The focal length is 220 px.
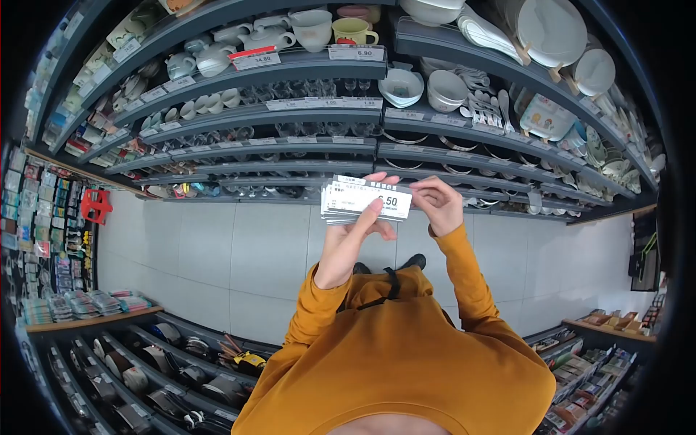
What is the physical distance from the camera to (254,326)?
1.54 meters

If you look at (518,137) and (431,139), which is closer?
(518,137)

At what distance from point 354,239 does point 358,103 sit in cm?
38.5

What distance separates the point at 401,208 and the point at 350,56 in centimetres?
30.0

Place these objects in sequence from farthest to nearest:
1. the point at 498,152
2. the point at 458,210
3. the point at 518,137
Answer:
the point at 498,152 → the point at 518,137 → the point at 458,210

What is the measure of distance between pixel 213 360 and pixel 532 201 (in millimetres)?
2481

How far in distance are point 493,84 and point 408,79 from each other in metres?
0.35

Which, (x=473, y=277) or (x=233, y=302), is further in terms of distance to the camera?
(x=233, y=302)

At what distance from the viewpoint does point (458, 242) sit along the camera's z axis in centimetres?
32.1

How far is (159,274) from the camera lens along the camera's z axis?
65.48 inches

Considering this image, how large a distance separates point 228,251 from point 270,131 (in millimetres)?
1195

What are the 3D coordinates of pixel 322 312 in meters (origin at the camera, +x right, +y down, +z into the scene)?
(-0.019, 0.135, 0.314)

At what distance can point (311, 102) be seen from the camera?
49.6 centimetres

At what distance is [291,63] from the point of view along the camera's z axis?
358 millimetres

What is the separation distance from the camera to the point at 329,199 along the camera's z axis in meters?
0.25

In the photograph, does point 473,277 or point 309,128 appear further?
point 309,128

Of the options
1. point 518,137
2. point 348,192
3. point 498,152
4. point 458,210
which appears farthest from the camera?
point 498,152

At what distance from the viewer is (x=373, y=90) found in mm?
509

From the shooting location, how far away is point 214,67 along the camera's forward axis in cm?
34.6

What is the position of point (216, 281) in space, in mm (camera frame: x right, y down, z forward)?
(-950, 471, 1549)

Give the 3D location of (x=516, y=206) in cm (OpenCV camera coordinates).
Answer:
(134.8, -12.1, 125.3)

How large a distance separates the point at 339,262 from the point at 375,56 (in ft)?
1.20

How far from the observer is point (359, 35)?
296 millimetres
